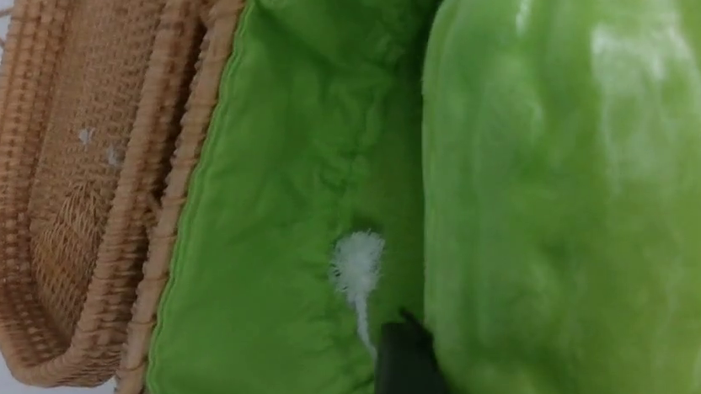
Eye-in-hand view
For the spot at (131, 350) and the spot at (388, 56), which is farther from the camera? spot at (388, 56)
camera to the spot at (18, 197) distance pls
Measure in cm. 37
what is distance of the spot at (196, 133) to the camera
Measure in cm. 22
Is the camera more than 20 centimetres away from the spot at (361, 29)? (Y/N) Y
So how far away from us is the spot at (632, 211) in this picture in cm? 9
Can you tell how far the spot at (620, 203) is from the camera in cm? 9
